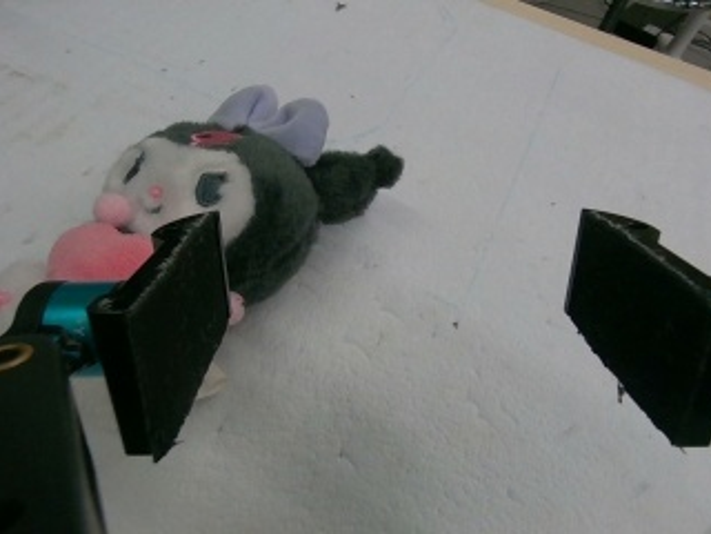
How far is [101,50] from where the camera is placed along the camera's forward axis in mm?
251

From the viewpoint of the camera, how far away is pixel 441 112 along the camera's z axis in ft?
0.843

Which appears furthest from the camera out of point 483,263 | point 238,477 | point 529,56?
point 529,56

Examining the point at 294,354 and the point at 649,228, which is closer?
the point at 649,228

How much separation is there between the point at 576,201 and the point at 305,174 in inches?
5.53

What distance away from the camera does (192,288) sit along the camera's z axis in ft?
0.285

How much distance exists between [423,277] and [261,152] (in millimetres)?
81

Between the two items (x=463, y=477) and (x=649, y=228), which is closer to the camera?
(x=649, y=228)

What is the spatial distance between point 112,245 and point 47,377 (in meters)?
0.067

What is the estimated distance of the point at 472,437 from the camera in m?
0.155

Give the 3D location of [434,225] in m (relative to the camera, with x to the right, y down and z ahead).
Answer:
(0.034, -0.018, 0.207)

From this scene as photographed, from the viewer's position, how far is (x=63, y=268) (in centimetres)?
11.9

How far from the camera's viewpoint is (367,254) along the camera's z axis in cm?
19.4

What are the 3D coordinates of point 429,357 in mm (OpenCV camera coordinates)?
(26, 32, 171)

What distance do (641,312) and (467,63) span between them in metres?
0.243

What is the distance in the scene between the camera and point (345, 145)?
9.09 inches

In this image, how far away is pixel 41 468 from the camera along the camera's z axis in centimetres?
4.9

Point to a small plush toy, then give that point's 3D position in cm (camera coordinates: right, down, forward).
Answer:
(223,194), at (-3.7, -2.0, 13.6)
